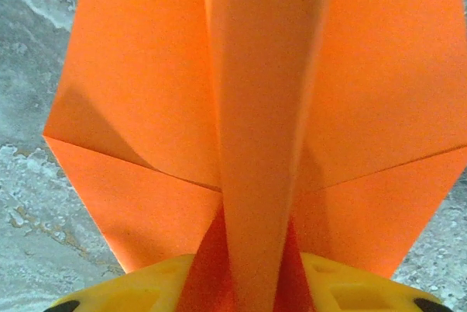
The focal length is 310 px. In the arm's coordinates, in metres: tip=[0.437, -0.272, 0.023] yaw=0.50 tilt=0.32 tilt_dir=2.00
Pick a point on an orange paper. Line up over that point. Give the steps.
Orange paper: pixel (195, 120)
Going straight down, the gripper lands at: (244, 270)
Gap right in the image ≈ -0.014 m
Gap up in the image ≈ 0.046 m
Image right, in the arm's axes = (cos(yaw), sin(yaw)) = (cos(0.50), sin(0.50)) = (0.878, 0.479)
Image up, in the arm's axes = (-sin(yaw), cos(yaw)) = (-0.479, 0.878)
Move = gap right × image right + gap up × image up = -0.014 × (0.878, 0.479) + 0.046 × (-0.479, 0.878) = (-0.034, 0.034) m
Target = tip + move = (0.437, -0.272) + (-0.034, 0.034) = (0.403, -0.238) m
Length of the move = √((-0.034)² + 0.034²) = 0.048 m
Lined up to begin with (within 0.02 m)? 0.048 ≥ 0.02, so no
